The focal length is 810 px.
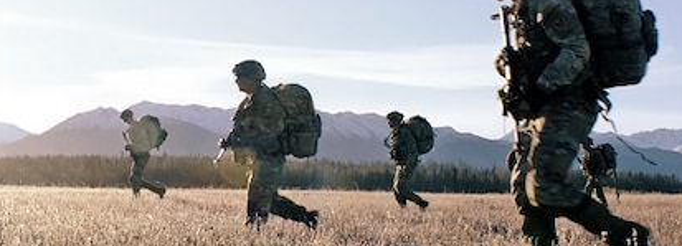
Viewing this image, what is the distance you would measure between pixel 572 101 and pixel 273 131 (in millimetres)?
5218

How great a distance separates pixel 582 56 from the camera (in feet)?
17.1

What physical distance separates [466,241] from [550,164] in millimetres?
2724

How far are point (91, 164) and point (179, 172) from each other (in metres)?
5.79

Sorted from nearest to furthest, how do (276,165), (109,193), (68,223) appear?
(68,223) < (276,165) < (109,193)

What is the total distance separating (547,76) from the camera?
517 centimetres

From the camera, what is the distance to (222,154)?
1059 cm

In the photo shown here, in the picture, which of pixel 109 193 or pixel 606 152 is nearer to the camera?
pixel 606 152

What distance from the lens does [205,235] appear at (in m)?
7.69

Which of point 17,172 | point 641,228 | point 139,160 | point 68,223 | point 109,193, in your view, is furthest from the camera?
point 17,172

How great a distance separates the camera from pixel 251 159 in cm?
1009

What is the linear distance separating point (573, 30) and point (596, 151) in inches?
193

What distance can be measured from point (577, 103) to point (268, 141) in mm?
5214

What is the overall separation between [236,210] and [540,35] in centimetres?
907

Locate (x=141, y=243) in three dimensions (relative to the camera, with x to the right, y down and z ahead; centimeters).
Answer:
(-170, 103, 673)

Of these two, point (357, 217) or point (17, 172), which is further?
point (17, 172)

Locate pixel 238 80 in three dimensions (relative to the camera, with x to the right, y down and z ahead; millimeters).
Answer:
(-1311, -542, 10207)

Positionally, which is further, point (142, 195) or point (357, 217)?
point (142, 195)

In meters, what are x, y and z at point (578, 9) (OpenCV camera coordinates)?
(1.47, -0.72, 5.51)

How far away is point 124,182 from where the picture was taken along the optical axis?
1692 inches

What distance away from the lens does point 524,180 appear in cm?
586

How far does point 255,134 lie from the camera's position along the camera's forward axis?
10.2m

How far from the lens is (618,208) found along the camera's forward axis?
61.6ft
